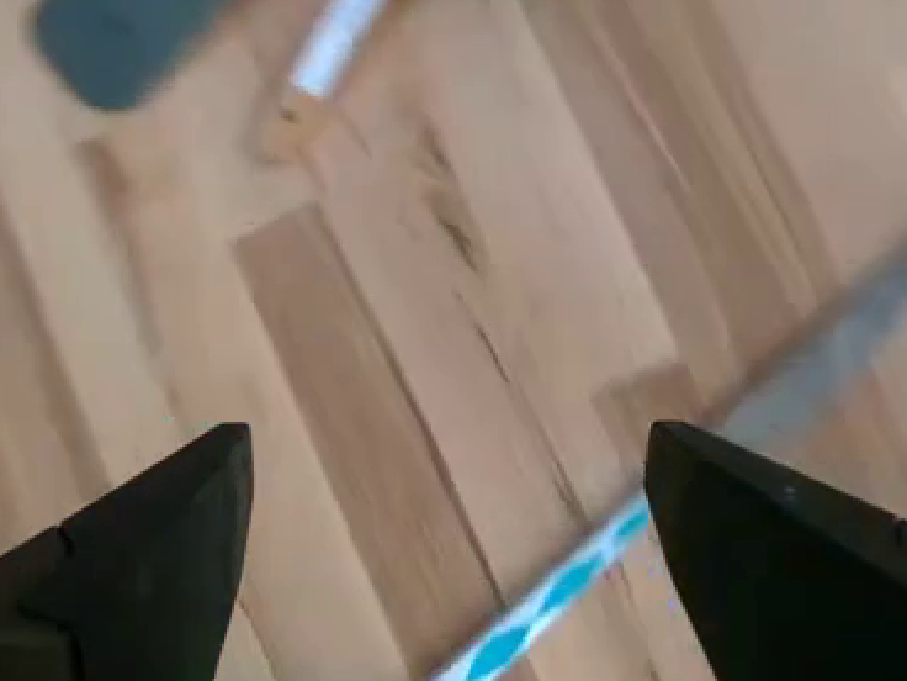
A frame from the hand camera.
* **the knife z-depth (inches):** 10
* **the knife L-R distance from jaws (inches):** right: 5
